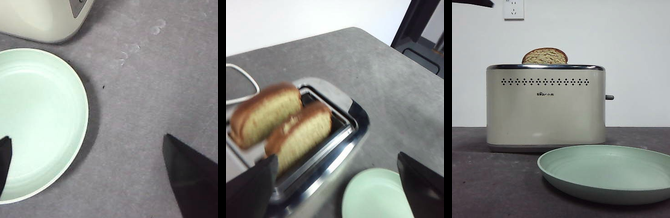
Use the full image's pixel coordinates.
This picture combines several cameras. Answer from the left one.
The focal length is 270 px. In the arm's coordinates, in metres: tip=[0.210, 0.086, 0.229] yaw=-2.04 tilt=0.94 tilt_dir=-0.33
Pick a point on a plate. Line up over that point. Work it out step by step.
Plate: pixel (9, 122)
Spot straight below the gripper: (119, 205)
Error right in the picture ≈ -0.138 m
Error up in the picture ≈ 0.099 m
Picture right, in the arm's axes = (cos(yaw), sin(yaw)) = (cos(-2.04), sin(-2.04)) = (-0.452, -0.892)
Picture up, in the arm's axes = (-sin(yaw), cos(yaw)) = (0.892, -0.452)
Move = error right * picture right + error up * picture up = -0.138 * (-0.452, -0.892) + 0.099 * (0.892, -0.452) = (0.151, 0.078) m
Goal = tip + move = (0.210, 0.086) + (0.151, 0.078) = (0.361, 0.164) m
Distance to move = sqrt(0.151^2 + 0.078^2) = 0.170 m
Lined up already (within 0.02 m)? 0.170 >= 0.02, so no
